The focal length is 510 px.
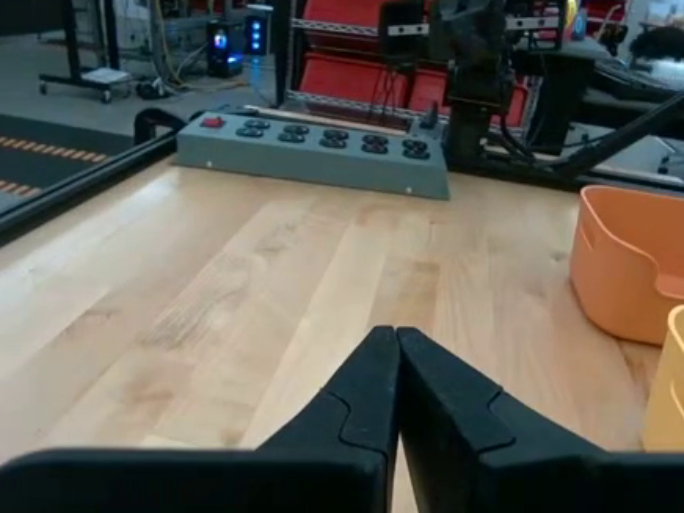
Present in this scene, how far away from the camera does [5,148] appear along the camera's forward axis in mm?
3093

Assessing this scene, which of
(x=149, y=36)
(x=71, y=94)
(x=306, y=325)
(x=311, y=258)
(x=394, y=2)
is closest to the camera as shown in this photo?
(x=306, y=325)

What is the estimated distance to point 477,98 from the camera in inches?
25.36

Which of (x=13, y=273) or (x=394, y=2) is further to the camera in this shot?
(x=394, y=2)

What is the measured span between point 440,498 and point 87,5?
585.5 cm

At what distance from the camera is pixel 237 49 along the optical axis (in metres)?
5.534

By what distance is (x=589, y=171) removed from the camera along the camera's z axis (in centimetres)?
73.3

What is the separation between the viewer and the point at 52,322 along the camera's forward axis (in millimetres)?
344

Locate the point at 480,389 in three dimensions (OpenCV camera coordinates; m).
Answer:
(0.021, 0.020, 0.075)

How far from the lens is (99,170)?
0.558 m

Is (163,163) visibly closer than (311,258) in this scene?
No

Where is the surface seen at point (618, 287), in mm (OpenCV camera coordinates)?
(206, 23, 372)

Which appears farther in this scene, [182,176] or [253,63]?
[253,63]

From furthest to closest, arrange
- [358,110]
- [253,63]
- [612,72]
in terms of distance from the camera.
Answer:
[253,63]
[358,110]
[612,72]

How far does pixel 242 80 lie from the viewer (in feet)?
17.402

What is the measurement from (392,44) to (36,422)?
473mm

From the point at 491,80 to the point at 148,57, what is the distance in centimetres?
525.6

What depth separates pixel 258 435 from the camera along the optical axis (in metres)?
0.276

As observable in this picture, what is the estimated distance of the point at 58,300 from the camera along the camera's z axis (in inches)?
14.44

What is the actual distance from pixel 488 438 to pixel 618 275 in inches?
14.16

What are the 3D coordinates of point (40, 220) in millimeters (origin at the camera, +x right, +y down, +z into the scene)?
(-276, -33, 468)

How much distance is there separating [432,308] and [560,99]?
3.059 feet
